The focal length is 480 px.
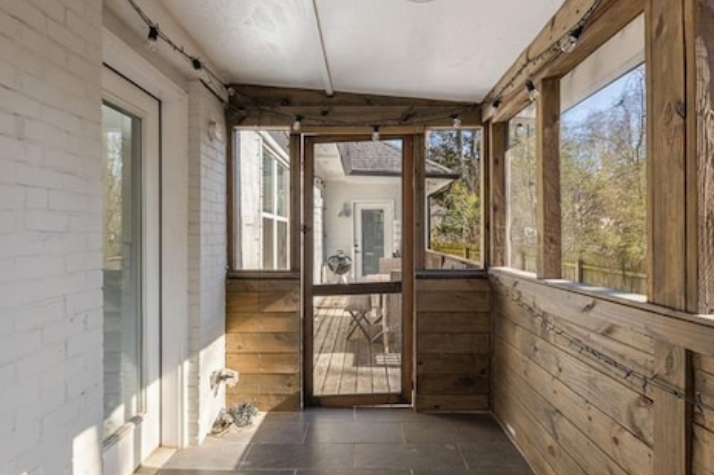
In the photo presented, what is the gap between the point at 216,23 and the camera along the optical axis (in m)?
2.60

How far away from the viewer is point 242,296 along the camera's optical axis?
365 cm

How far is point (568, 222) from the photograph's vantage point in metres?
2.54

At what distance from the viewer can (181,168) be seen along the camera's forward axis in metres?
3.03

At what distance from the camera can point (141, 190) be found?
287 cm

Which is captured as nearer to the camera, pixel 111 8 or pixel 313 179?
pixel 111 8

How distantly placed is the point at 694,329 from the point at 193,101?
2.91 m

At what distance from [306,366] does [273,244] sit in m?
1.00

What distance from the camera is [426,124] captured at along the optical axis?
145 inches

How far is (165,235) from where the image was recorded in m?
3.00

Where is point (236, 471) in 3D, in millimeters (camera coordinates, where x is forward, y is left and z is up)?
(2707, 680, -1325)

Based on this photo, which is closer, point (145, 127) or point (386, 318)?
point (145, 127)

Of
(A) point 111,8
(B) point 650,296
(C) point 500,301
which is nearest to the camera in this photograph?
(B) point 650,296

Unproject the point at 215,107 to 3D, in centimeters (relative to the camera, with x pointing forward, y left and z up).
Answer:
(341, 100, 91)

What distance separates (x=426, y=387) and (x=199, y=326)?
68.3 inches

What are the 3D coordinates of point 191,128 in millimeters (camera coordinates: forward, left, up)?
(3099, 1053, 692)

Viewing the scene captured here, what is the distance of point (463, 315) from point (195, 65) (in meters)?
2.51

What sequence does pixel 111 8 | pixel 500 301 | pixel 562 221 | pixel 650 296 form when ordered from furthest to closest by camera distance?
1. pixel 500 301
2. pixel 562 221
3. pixel 111 8
4. pixel 650 296

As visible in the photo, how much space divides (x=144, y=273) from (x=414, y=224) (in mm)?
1927

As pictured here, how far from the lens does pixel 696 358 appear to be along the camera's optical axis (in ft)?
4.47

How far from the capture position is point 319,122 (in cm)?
367

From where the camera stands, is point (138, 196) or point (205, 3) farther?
point (138, 196)

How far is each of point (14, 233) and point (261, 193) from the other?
2.57m
